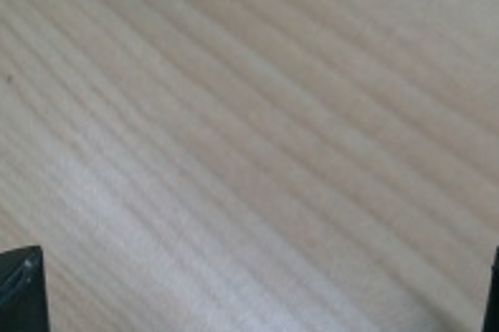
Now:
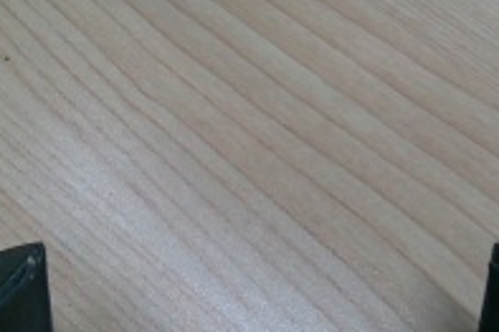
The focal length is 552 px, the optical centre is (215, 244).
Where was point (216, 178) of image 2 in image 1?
[213, 200]
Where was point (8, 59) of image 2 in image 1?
[11, 79]
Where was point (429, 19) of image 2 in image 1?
[425, 38]
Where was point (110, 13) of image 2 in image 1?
[110, 33]
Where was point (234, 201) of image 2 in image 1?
[230, 223]
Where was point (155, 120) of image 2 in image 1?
[154, 141]
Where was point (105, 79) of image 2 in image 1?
[105, 100]
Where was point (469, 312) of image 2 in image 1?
out of view
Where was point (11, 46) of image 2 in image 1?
[13, 67]
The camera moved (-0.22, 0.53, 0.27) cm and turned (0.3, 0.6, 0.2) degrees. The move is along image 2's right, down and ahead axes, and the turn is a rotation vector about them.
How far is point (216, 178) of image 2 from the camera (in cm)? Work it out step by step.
Match in image 1: (213, 200)
Lens distortion: small
With the camera's turn undone = (213, 200) rotated by (-0.3, -0.6, -0.2) degrees = (207, 203)
Disparity in y = 203 - 178 = 25 px
Pixels from centre = 203 - 244 = -41 px
Depth = (focal length · move down - pixels from centre · move ahead) / disparity = (552 · 0.53 - (-41) · 0.27) / 25 = (292.56 - (-11.07)) / 25 = 303.63 / 25 = 12.1 cm
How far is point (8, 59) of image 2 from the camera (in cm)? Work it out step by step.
Match in image 1: (11, 79)
Lens distortion: small
With the camera's turn undone = (11, 79) rotated by (-0.3, -0.6, -0.2) degrees = (4, 82)
Disparity in y = 82 - 59 = 23 px
Pixels from centre = 82 - 244 = -162 px
Depth = (focal length · move down - pixels from centre · move ahead) / disparity = (552 · 0.53 - (-162) · 0.27) / 23 = (292.56 - (-43.74)) / 23 = 336.3 / 23 = 14.6 cm
